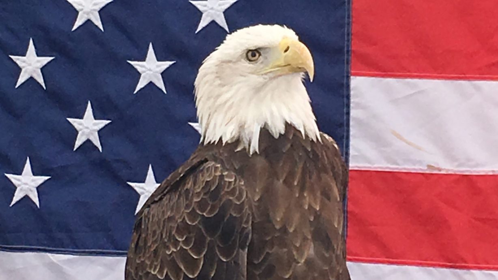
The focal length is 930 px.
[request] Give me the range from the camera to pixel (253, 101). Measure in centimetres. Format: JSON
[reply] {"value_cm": 90}
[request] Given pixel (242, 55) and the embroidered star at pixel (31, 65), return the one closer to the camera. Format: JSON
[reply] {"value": "pixel (242, 55)"}
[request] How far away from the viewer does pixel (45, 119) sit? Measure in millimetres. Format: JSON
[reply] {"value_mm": 1237}
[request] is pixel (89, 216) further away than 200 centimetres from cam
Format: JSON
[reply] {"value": false}
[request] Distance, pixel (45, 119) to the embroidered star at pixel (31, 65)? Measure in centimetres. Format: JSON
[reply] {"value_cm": 7}
